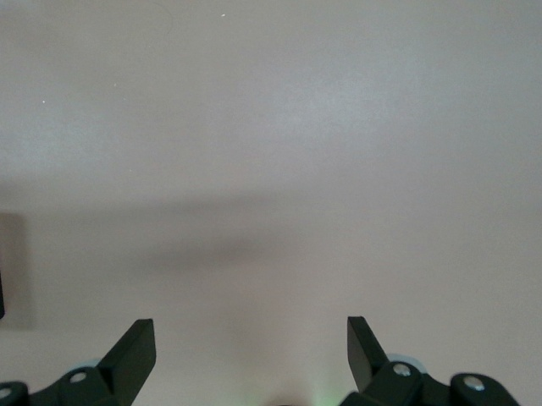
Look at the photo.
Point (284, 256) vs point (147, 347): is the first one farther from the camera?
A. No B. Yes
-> B.
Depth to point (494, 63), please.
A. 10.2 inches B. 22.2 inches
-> B.
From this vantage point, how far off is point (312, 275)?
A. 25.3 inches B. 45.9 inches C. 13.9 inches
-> A.
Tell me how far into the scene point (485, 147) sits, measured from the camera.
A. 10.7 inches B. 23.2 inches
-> B.
